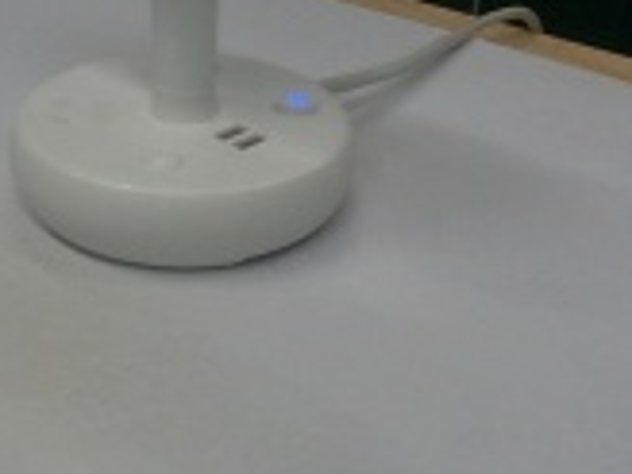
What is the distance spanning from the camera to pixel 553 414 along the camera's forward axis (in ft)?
0.735

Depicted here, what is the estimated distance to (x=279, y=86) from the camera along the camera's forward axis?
31.3 centimetres

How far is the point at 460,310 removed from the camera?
0.847 feet

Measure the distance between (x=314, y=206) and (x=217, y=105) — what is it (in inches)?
2.21

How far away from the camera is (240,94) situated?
0.303 m

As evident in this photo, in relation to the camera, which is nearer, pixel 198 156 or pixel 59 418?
pixel 59 418

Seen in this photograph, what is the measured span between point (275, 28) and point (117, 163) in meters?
0.221

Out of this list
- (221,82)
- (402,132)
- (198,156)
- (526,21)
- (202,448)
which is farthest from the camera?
(526,21)

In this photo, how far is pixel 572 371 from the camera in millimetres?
239

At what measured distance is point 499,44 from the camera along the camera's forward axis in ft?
1.656

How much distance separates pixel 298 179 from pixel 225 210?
2.6cm

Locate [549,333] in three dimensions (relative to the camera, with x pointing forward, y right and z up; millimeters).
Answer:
(253, 68, -29)

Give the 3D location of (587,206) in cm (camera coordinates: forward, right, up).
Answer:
(32.2, 9.9, 1.1)

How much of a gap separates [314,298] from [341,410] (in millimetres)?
48

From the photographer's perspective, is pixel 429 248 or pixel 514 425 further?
pixel 429 248

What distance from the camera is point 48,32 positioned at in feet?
1.382

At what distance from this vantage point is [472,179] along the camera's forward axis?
0.331 meters

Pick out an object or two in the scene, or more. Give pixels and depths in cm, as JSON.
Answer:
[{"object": "blue light", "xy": [298, 102], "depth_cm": 29.9}]
